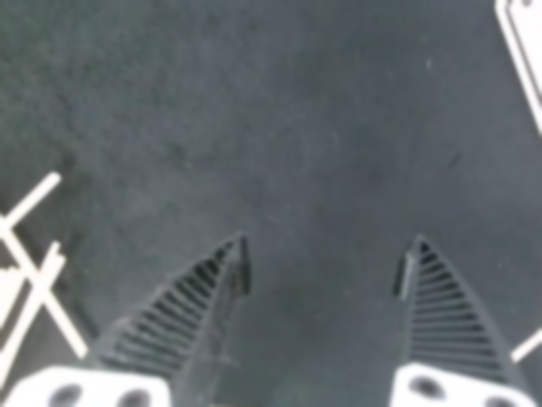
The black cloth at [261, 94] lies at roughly 222 mm from the camera.
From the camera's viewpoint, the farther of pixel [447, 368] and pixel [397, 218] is pixel [397, 218].
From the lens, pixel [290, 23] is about 218 mm away.
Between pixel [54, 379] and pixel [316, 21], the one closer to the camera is pixel [54, 379].
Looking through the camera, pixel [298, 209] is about 230 mm away.
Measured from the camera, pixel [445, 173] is 229 mm away.
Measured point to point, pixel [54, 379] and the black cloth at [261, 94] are 173 mm apart.
